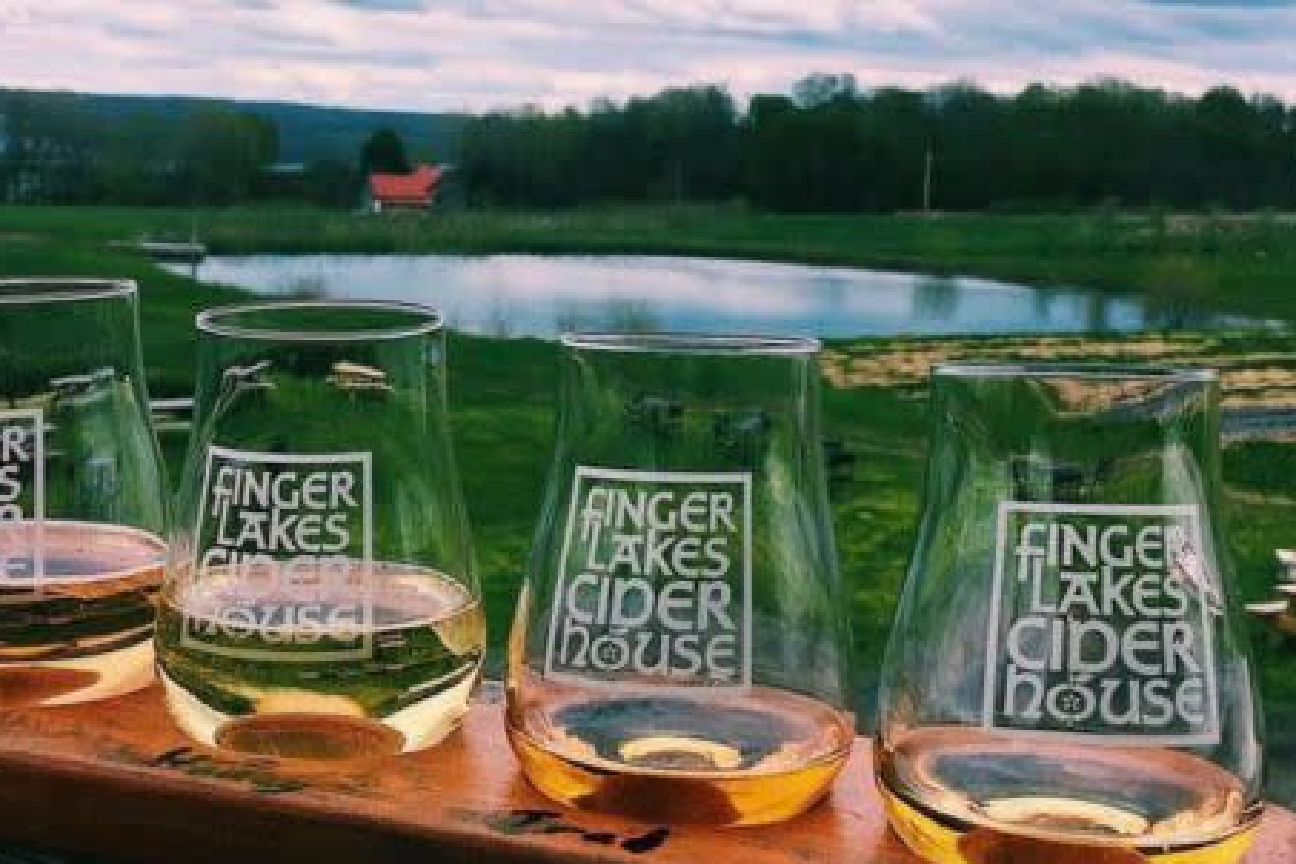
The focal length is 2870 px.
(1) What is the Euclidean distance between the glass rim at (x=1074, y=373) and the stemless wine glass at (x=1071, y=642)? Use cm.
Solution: 5.0
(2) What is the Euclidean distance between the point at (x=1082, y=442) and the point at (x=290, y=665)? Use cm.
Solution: 17.1
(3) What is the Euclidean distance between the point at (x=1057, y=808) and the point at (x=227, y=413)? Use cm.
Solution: 19.1
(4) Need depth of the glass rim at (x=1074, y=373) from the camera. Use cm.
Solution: 53.7
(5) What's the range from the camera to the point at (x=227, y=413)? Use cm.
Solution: 60.4
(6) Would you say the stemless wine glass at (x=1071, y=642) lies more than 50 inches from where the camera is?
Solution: No
